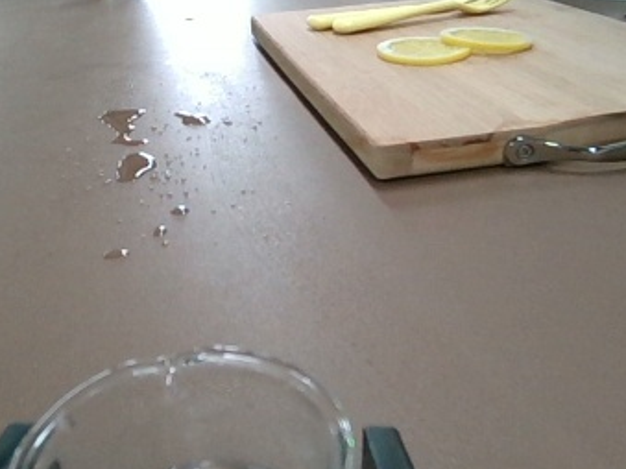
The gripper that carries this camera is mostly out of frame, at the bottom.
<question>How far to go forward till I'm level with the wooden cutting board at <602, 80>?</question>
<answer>8.9 in.</answer>
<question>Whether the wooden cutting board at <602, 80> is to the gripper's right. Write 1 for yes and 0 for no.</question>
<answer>1</answer>
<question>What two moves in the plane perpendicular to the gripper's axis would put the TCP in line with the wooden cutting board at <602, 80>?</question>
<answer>Right: 7.8 in and up: 3.7 in.</answer>
